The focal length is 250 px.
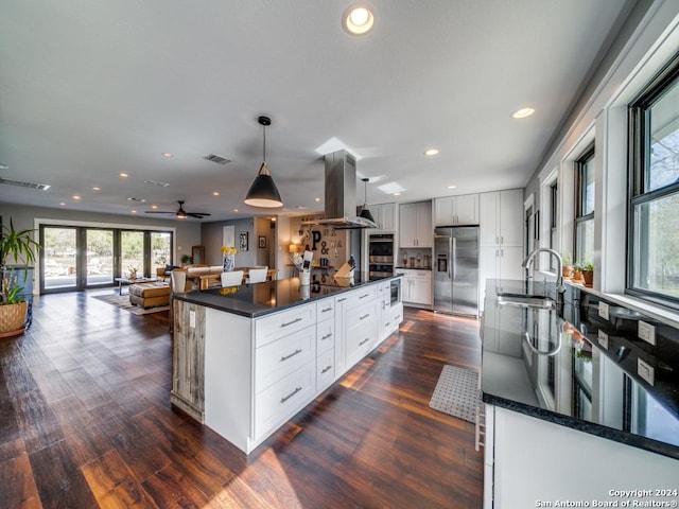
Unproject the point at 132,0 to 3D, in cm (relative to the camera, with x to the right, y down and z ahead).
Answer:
(-99, -121, 118)

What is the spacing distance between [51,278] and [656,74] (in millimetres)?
11891

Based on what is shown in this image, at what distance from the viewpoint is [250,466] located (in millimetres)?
1521

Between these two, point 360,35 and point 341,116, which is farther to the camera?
point 341,116

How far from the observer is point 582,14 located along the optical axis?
49.0 inches

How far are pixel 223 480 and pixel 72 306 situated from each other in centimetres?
670

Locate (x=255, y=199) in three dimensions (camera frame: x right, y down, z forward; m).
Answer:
(-0.84, -0.55, 2.47)

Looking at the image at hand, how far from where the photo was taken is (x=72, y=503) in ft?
4.23

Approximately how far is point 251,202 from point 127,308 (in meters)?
4.97

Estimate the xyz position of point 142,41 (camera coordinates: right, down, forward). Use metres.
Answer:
(-1.12, -1.22, 1.41)

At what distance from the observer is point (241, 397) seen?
1.65 m

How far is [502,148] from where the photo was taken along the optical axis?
2.88 meters

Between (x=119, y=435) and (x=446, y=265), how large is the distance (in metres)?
5.23

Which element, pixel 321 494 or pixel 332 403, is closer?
pixel 321 494

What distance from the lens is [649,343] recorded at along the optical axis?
104cm

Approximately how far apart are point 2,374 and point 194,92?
11.4ft

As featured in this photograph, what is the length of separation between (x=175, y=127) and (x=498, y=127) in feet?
10.2

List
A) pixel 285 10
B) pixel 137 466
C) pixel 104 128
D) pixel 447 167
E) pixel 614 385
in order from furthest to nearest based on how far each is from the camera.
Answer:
pixel 447 167 → pixel 104 128 → pixel 137 466 → pixel 285 10 → pixel 614 385

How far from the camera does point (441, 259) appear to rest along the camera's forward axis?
5230 mm

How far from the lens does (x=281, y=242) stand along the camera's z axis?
8.62 m

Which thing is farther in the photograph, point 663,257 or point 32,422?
point 32,422

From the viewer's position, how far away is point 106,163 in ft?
11.2

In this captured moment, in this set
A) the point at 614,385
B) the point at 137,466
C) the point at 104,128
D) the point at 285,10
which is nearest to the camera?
the point at 614,385
